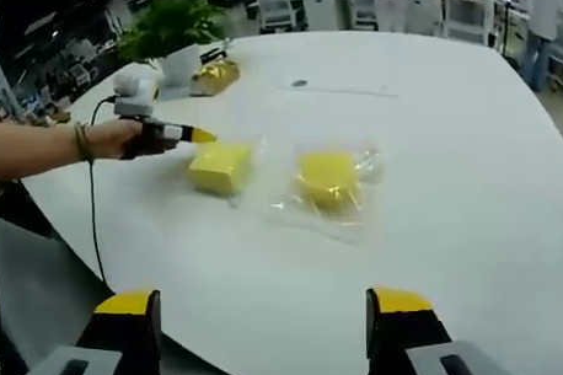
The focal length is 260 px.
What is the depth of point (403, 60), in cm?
63.1
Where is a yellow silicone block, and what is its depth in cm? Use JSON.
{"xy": [220, 164], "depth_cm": 38.6}
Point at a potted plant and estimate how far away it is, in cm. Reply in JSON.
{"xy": [166, 35], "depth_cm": 67.9}
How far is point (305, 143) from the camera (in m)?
0.442
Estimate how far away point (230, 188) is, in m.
0.386
